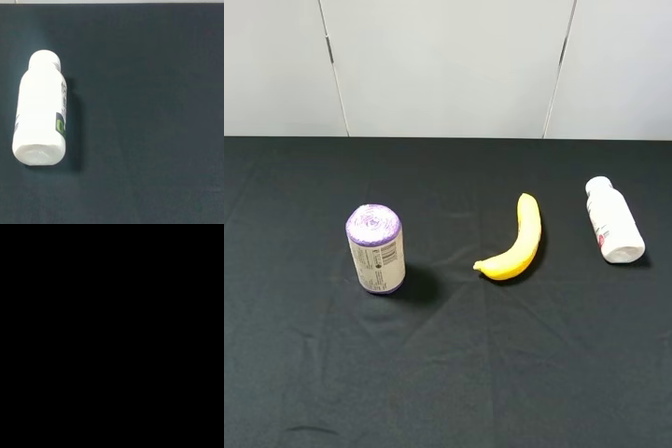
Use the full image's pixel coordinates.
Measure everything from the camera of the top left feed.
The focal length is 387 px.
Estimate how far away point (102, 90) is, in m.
0.531
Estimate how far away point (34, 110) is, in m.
0.429
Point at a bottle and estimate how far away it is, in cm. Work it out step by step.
Pixel: (41, 118)
Endpoints: (17, 107), (66, 108)
Span in pixels = sqrt((66 - 17)**2 + (108 - 107)**2) = 49 px
True span ~ 5.6 cm
Depth = focal length * true span / span in pixels = 387 * 5.6 / 49 = 44.2 cm
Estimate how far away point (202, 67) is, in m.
0.565
